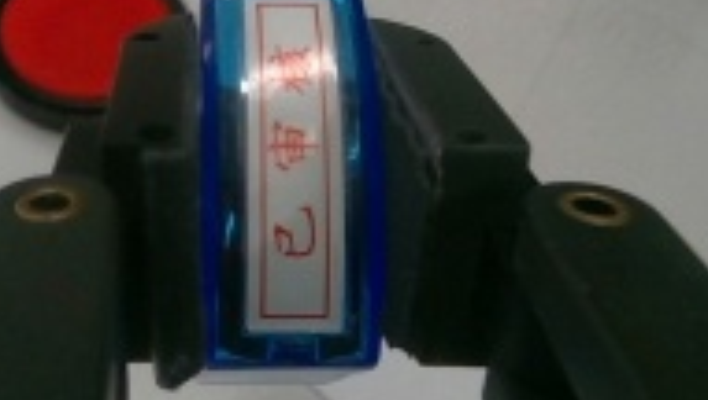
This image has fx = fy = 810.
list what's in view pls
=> Dark gripper jaws, blue labelled object, round red item with black rim, pale surface
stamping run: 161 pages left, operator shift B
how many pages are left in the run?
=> 161 pages
Please report the distance between the lens and the spot at pixel (x=394, y=109). In millimetres, please.
=> 98 mm
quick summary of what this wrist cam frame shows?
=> Dark gripper jaws are holding a translucent blue object with a white label bearing red characters, with a round red item behind on a pale surface.
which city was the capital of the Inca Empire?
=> Cusco
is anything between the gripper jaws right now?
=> Yes, the jaws have something between them.
